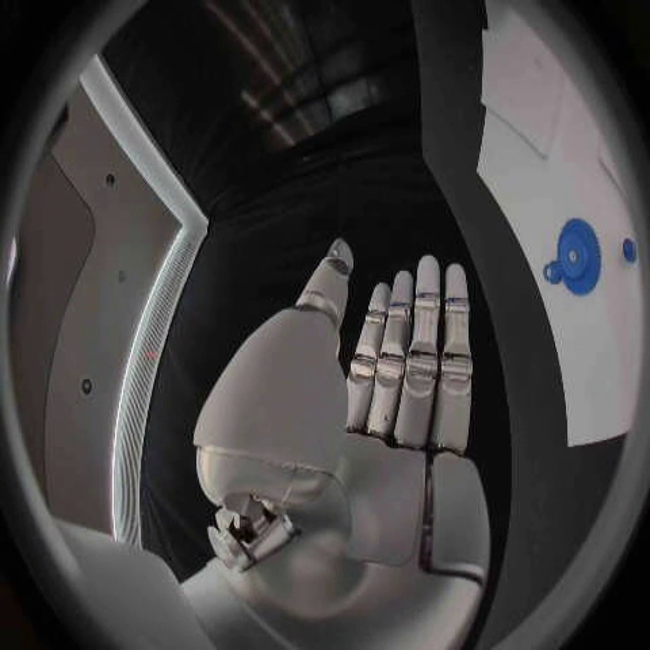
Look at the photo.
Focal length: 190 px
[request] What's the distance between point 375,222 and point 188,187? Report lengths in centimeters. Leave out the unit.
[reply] 182.2
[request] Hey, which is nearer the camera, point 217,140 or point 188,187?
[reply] point 217,140
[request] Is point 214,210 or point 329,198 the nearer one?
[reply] point 329,198
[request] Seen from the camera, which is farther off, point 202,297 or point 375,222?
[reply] point 202,297
